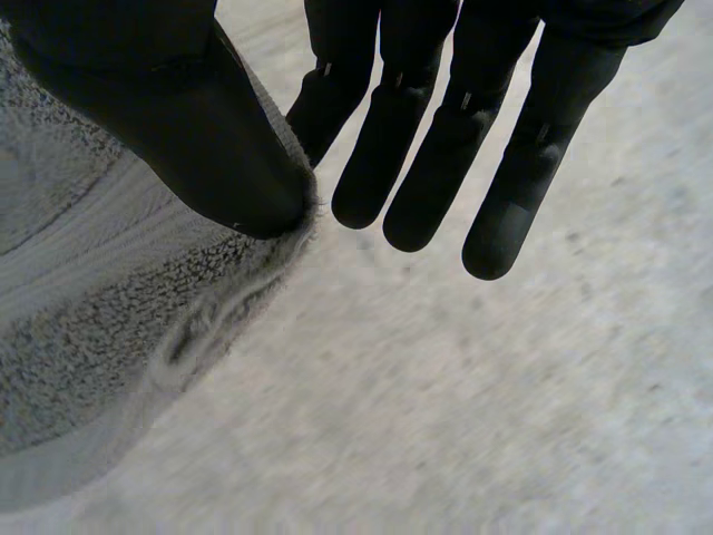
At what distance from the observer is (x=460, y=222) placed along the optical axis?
56.4 cm

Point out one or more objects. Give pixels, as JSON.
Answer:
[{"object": "towel", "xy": [88, 334]}]

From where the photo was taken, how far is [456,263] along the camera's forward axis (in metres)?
0.563
